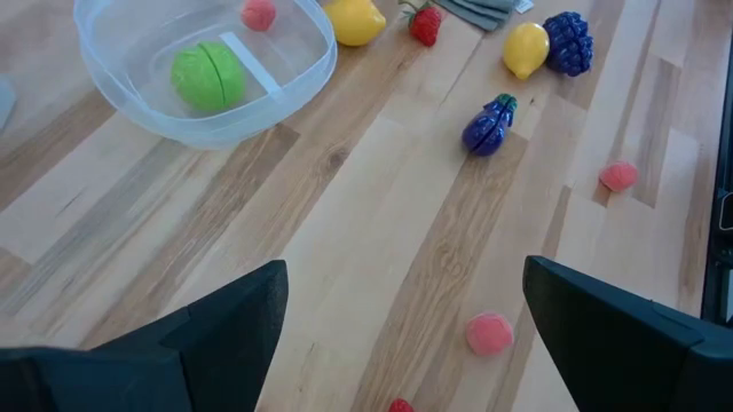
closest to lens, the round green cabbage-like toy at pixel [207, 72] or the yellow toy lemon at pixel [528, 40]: the round green cabbage-like toy
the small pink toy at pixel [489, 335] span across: 31 mm
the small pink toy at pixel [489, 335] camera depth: 255 mm
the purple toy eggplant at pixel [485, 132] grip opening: 29 mm
